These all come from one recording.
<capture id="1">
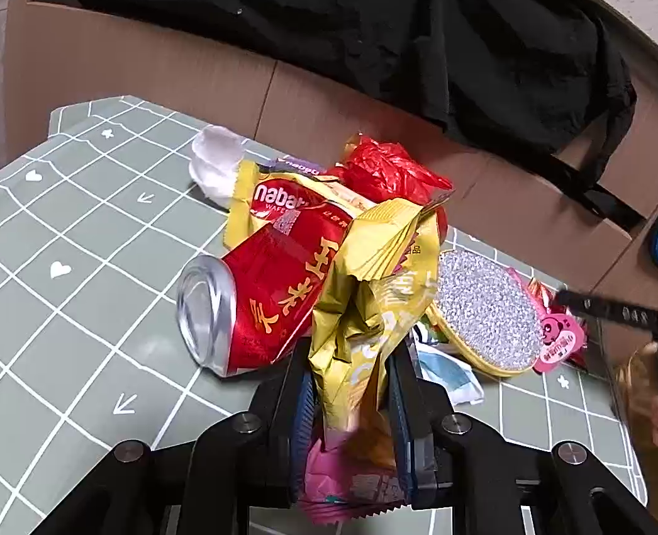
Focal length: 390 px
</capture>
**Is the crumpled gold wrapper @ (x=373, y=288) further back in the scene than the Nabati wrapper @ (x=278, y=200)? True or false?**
False

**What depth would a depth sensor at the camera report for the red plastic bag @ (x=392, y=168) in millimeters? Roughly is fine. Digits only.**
271

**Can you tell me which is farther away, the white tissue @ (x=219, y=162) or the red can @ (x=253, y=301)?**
white tissue

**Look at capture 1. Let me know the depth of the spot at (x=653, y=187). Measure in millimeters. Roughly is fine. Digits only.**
306

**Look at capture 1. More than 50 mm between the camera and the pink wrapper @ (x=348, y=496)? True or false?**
True

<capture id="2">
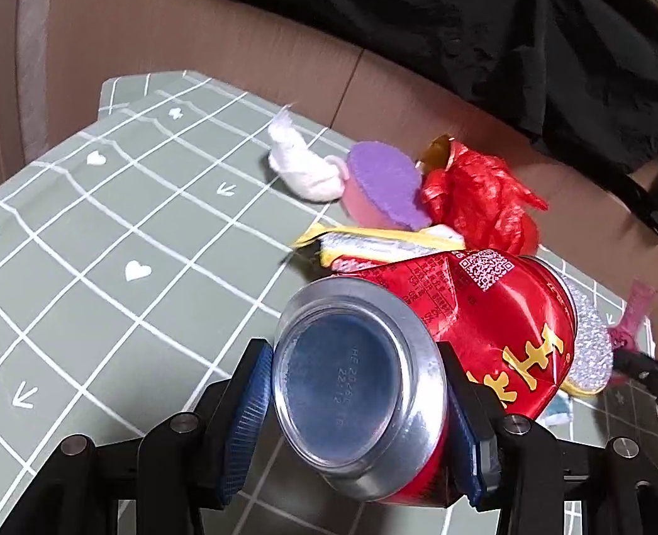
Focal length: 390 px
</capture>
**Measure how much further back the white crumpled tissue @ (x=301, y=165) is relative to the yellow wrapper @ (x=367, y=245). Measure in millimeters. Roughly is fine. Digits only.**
60

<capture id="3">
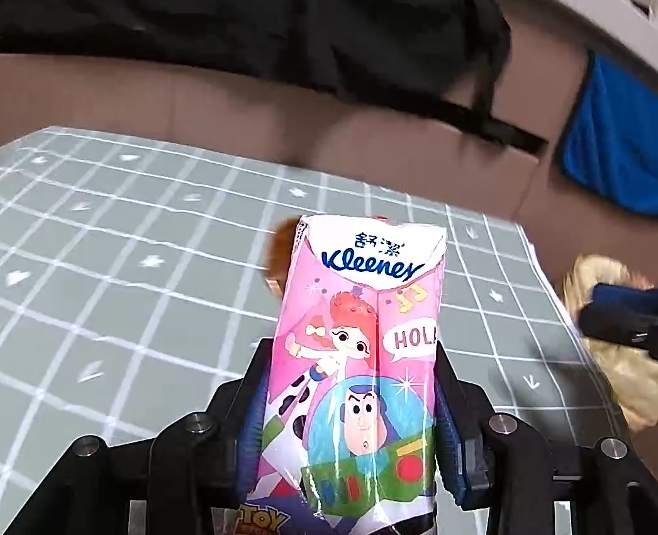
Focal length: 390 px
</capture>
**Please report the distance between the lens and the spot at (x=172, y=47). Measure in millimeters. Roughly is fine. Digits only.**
331

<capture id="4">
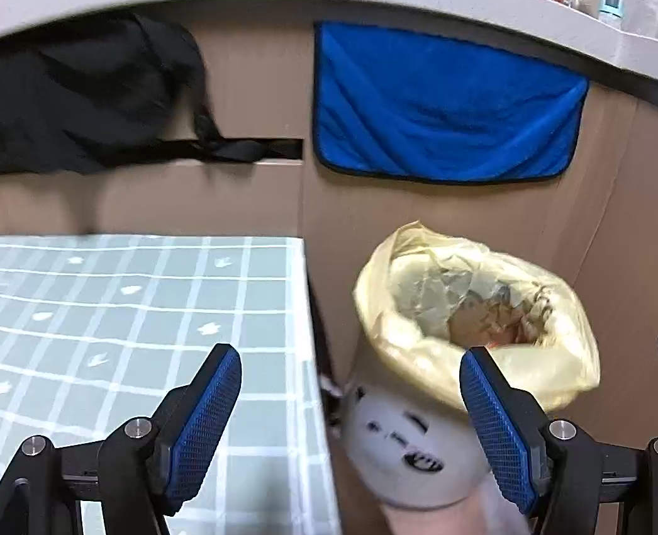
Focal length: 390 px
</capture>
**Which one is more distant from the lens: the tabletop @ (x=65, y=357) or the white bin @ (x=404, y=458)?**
white bin

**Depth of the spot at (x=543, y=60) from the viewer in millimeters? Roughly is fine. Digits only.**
370

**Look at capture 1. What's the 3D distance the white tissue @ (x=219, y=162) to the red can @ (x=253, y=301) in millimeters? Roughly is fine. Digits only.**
152

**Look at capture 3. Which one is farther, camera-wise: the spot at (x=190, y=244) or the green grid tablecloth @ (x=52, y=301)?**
spot at (x=190, y=244)

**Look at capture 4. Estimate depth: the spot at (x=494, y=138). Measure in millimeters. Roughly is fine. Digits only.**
423

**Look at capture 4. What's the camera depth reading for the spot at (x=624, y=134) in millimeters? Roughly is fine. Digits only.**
383

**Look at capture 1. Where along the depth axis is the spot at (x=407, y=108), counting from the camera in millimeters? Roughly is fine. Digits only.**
331

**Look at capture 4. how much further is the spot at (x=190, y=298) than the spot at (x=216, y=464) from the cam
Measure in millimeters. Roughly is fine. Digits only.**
138

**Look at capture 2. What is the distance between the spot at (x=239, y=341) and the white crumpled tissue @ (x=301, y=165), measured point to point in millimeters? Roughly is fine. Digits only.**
139

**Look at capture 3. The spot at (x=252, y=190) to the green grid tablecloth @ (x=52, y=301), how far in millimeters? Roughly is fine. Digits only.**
219

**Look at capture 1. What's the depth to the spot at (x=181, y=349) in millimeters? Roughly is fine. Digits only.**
202

